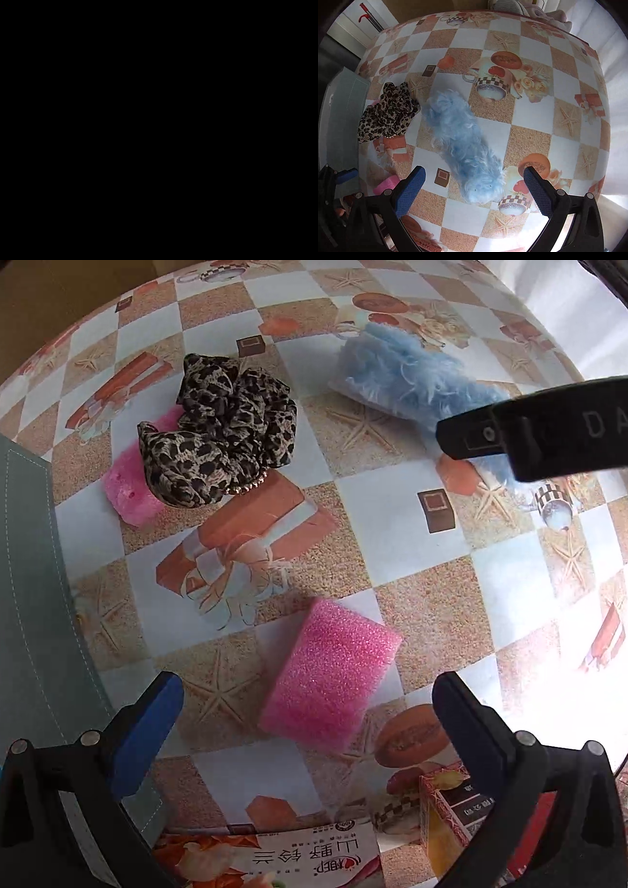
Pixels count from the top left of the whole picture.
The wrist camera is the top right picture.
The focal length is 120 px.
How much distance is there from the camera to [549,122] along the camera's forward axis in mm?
151

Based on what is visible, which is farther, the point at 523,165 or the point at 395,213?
the point at 523,165

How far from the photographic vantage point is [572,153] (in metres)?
0.142

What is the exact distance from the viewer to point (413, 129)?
16.9cm

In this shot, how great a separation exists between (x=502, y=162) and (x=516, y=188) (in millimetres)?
44

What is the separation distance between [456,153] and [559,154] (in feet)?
0.491

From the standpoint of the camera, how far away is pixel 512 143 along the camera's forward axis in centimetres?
15.4

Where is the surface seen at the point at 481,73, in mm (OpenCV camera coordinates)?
(12, -90, 167)

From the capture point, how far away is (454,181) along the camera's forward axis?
0.155m

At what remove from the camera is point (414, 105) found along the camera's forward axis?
0.153m

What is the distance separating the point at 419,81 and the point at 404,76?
0.045 metres

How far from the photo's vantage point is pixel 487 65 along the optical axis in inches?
6.60

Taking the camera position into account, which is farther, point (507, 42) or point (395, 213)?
point (507, 42)

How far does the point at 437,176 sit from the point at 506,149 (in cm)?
10.5

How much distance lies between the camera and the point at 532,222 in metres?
0.136

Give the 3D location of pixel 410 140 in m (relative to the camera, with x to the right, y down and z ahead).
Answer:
(-0.099, 0.013, 0.167)

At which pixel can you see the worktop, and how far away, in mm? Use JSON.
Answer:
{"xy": [560, 120], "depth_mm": 149}

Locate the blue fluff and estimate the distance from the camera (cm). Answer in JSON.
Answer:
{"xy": [462, 147], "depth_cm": 11.4}
